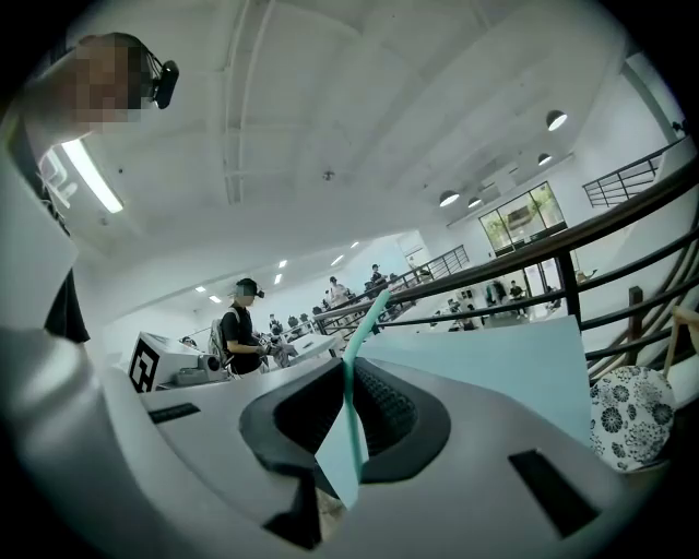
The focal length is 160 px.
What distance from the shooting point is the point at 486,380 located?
366 millimetres

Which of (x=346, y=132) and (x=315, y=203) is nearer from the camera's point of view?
(x=346, y=132)

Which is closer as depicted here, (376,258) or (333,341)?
(333,341)

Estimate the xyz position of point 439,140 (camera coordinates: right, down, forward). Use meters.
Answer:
(2.141, -3.238, 2.946)

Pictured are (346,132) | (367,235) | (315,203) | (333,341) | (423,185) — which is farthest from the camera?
(423,185)

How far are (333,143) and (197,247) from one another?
2.92 m

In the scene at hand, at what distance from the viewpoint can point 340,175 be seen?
3389 millimetres

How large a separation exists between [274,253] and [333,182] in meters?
2.19

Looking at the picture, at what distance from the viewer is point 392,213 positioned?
4.52 metres

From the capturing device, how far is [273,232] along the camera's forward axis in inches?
110.12

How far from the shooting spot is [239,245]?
2463 millimetres

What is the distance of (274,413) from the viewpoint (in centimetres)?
5.4

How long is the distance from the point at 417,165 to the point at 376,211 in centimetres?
175.7

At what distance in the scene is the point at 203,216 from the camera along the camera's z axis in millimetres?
2169

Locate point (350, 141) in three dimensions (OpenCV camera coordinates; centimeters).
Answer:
(1.3, -251.0, 254.9)

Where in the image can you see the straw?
(363,329)

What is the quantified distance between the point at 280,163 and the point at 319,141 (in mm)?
773

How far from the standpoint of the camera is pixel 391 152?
313.9 centimetres
